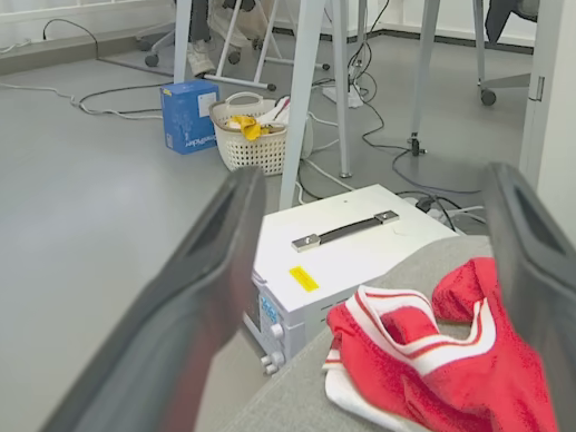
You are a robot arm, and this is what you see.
The distance between the camera and the spot at pixel (431,288) comes out to 431 millimetres.
The camera is separated from the spot at pixel (114,274) by 1049 millimetres.
Depth comparison of the spot at pixel (253,424) and the spot at pixel (20,182): the farther is the spot at pixel (20,182).
The vector from the spot at pixel (431,288) to the spot at pixel (548,60) has a length of 374 millimetres.
Checking the spot at pixel (548,60) against the spot at pixel (441,92), the farther from the camera turns out to be the spot at pixel (441,92).
The depth at the spot at pixel (308,183) is 1327 millimetres.
A string stretched from the spot at pixel (253,424) to the spot at pixel (441,92) would measure 1808 millimetres.
